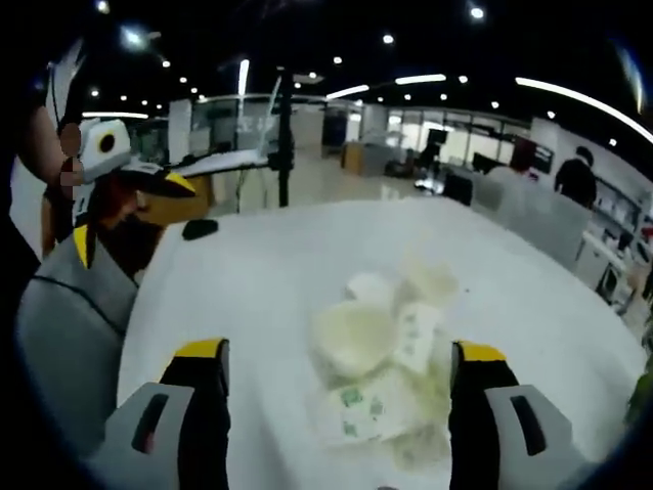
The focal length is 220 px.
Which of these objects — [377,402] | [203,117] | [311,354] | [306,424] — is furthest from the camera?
[203,117]

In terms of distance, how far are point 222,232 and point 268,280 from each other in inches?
9.09

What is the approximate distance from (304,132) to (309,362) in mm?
5882

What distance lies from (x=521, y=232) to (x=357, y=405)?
3.146 ft

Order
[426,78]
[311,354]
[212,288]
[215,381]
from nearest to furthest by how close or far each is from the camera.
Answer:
[215,381], [311,354], [212,288], [426,78]

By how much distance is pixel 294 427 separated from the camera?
154 millimetres

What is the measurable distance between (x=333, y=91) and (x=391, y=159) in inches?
95.47

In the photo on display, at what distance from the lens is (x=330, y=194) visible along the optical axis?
356.9 centimetres

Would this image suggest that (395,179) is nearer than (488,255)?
No

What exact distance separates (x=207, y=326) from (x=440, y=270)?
1.070ft

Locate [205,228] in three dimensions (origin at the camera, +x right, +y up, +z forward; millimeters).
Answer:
(-300, 41, 477)

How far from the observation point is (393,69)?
129.48 inches

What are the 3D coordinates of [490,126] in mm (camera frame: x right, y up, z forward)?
(3811, 2842, 3439)

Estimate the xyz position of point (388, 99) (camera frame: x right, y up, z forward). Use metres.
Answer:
(1.576, 3.850, 4.631)

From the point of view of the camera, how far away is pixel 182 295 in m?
0.297

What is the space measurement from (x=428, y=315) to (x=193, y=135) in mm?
6173

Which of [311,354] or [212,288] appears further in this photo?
[212,288]

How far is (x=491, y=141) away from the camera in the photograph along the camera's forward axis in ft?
11.720

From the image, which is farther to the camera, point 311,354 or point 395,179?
point 395,179

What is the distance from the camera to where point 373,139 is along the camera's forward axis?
16.861ft

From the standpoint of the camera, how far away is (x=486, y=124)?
3.501 metres

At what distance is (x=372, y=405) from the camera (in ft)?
0.430

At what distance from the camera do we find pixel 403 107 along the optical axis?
4659 millimetres
